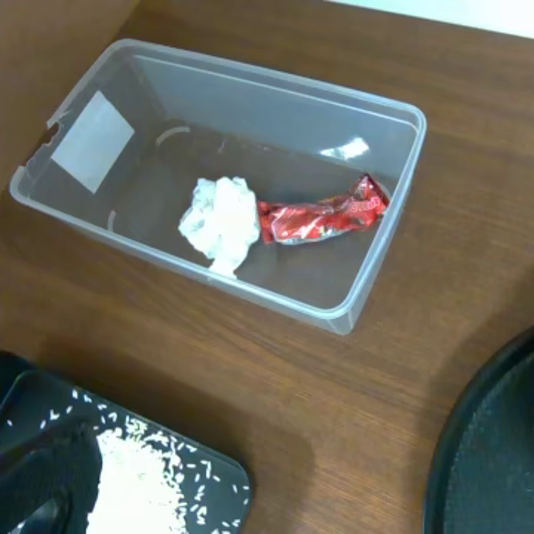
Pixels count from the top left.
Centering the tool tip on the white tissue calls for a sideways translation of 10.6cm left.
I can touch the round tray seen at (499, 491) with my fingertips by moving 12.0cm right, 23.1cm down and 17.4cm forward.
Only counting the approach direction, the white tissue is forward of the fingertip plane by 33.3cm.
